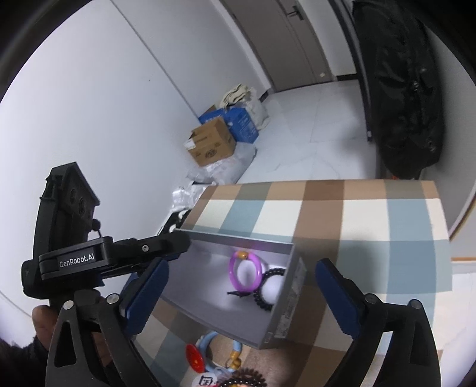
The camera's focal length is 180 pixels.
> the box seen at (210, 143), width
Measured across, the box seen at (210, 143) comes to 0.291 metres.
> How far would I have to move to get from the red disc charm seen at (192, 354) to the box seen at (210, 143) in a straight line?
From the red disc charm seen at (192, 354) to the box seen at (210, 143) it is 1.074 metres.
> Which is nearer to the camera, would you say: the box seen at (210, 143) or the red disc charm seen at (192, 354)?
Looking at the box seen at (210, 143) and the red disc charm seen at (192, 354), the camera sits closer to the red disc charm.
